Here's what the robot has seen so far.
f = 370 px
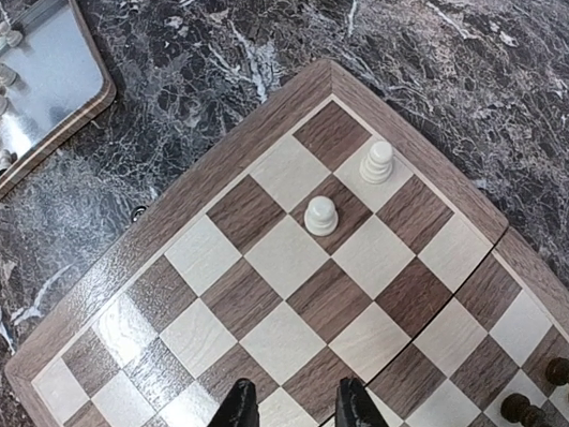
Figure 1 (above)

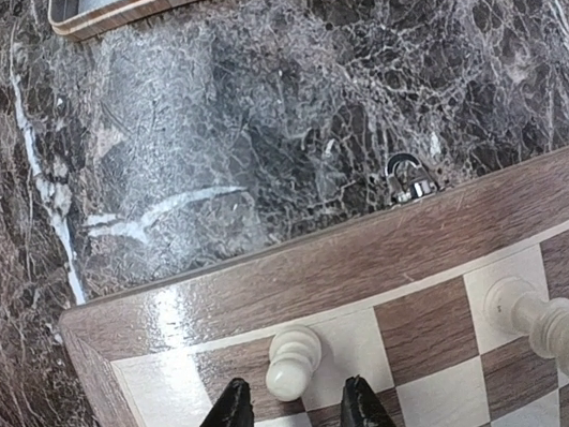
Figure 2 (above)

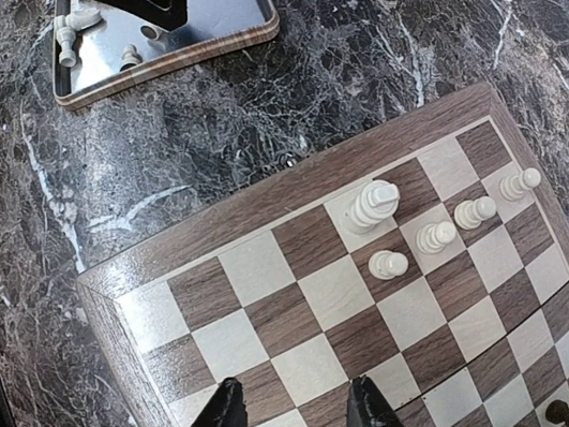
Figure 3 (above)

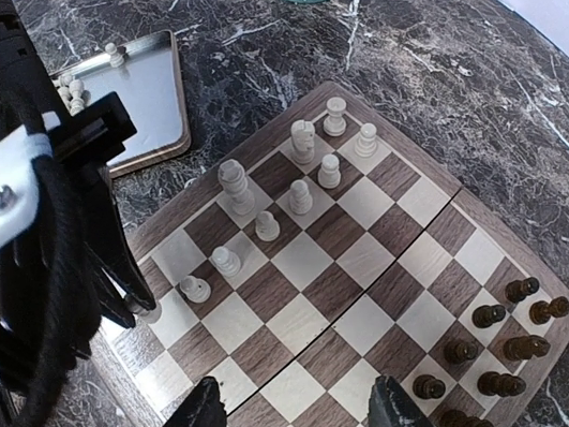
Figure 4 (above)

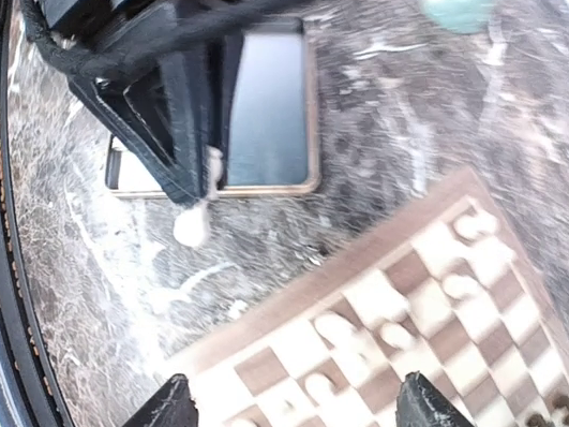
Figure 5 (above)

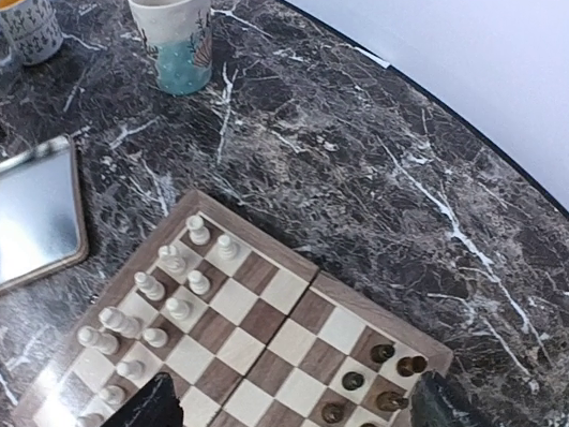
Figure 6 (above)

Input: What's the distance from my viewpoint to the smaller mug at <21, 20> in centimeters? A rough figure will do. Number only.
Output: 39
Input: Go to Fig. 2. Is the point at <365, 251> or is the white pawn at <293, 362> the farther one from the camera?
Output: point at <365, 251>
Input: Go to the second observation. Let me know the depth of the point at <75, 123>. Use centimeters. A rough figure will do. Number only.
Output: 14
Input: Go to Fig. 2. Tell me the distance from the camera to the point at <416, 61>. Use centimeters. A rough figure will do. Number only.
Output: 13
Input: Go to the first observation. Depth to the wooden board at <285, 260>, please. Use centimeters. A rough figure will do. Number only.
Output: 18
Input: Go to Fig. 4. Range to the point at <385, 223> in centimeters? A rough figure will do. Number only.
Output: 25
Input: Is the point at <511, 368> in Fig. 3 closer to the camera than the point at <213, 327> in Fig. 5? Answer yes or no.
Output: yes
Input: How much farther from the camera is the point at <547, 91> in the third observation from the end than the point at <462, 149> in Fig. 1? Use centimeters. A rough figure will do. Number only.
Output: 11
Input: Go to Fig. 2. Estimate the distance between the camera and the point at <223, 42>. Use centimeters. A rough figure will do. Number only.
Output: 14
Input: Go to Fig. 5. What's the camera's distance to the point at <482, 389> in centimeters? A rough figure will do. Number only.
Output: 23
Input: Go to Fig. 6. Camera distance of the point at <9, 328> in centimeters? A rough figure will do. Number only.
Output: 29
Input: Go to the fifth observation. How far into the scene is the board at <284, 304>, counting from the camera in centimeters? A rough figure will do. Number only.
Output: 24
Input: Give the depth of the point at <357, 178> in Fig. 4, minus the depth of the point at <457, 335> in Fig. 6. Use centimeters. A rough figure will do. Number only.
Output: -5
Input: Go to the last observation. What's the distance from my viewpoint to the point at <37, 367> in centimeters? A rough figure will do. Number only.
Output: 28
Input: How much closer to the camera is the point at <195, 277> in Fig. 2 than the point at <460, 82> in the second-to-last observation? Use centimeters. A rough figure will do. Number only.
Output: 19
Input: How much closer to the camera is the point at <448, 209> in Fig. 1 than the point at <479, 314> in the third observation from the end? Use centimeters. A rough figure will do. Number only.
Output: 3
